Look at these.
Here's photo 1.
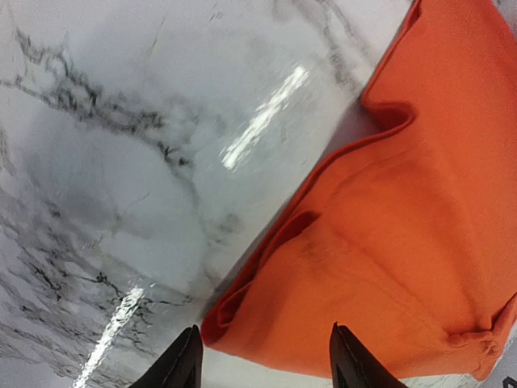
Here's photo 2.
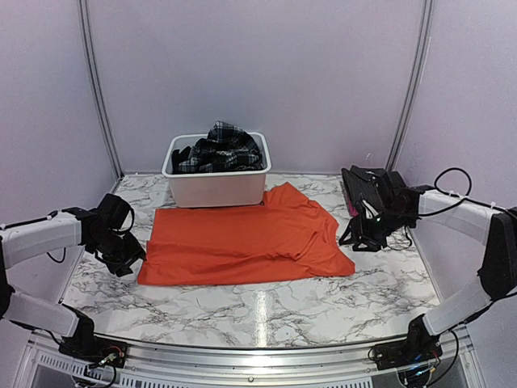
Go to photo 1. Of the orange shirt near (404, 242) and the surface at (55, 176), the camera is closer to the surface at (55, 176).
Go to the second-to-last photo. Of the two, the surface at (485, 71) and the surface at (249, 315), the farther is the surface at (485, 71).
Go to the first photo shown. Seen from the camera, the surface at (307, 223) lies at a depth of 12.4 centimeters.
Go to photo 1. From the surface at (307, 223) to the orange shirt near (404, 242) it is 7.6 centimeters.
